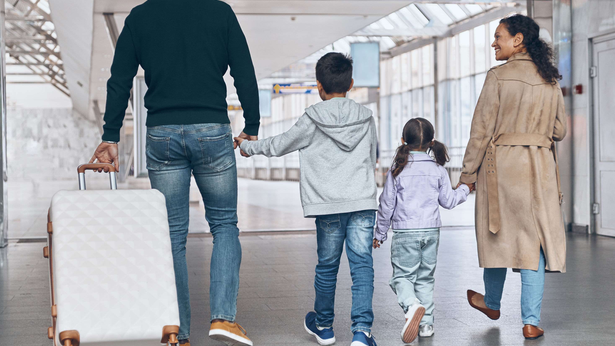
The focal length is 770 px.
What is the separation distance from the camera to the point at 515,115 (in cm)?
377

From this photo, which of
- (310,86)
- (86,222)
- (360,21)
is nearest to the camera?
(86,222)

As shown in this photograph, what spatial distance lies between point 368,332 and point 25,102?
156ft

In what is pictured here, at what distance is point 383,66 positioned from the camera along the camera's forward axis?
3116 cm

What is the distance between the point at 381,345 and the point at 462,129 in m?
21.7

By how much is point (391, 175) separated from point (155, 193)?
1.21 meters

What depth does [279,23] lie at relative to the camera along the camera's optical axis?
44.1 ft

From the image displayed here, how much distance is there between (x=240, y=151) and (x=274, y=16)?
370 inches

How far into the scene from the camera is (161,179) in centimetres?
336

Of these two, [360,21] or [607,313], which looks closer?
[607,313]

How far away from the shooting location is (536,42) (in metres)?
3.83

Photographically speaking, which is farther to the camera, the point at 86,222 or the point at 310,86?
the point at 310,86

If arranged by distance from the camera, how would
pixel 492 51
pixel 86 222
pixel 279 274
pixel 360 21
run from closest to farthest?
1. pixel 86 222
2. pixel 279 274
3. pixel 360 21
4. pixel 492 51

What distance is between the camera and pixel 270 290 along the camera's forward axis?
17.0ft

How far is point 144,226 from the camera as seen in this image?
306 cm

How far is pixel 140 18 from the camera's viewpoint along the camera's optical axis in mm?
3327

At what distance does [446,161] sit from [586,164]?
5.82 meters

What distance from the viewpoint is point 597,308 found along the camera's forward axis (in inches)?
168

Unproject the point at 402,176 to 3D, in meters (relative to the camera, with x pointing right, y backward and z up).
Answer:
(0.46, -3.72, -0.02)

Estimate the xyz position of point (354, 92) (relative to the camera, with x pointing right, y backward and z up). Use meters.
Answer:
(2.01, -32.72, 3.42)

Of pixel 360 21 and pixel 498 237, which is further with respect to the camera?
pixel 360 21

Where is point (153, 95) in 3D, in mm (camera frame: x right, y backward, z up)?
(-654, -3332, 330)

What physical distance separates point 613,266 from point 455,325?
273 centimetres
